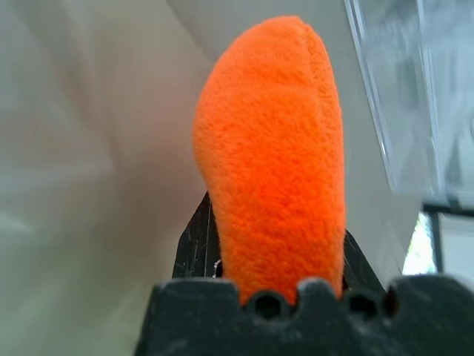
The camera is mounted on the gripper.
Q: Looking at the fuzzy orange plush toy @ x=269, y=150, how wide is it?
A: Around 3.3 cm
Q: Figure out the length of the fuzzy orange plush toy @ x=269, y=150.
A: Around 6.4 cm
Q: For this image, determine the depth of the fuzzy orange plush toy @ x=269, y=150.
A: Around 6.1 cm
